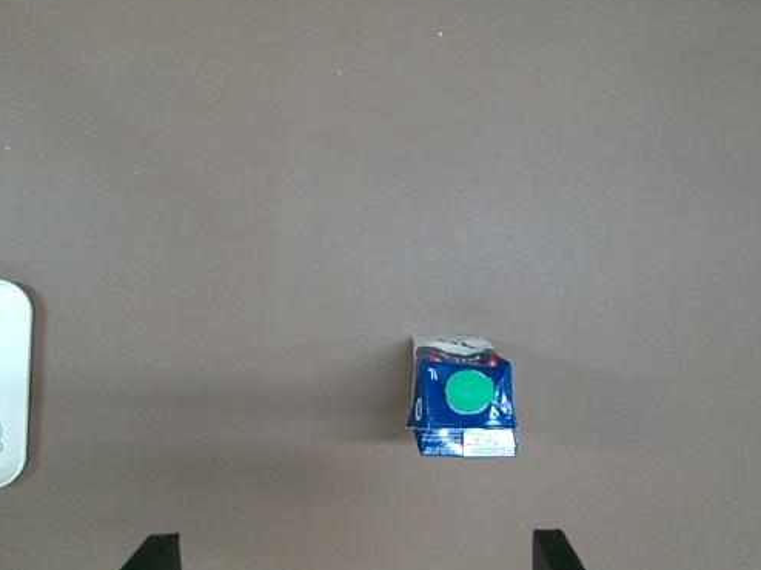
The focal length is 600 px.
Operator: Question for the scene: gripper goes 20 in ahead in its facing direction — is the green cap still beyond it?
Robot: No
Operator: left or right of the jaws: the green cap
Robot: right
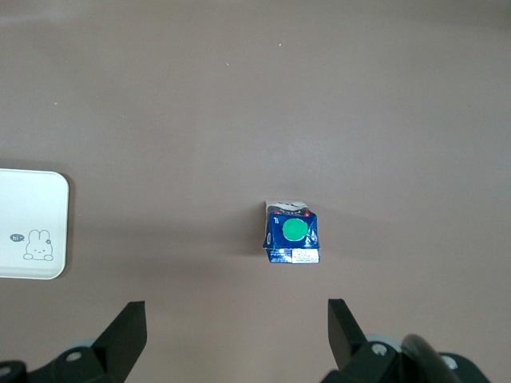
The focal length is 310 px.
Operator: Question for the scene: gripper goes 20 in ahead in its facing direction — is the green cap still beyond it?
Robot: No
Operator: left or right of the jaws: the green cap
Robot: right
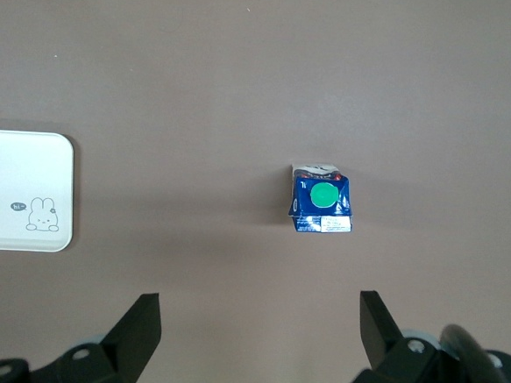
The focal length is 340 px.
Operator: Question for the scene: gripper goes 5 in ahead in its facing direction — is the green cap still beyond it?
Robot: Yes
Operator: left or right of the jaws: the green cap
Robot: right
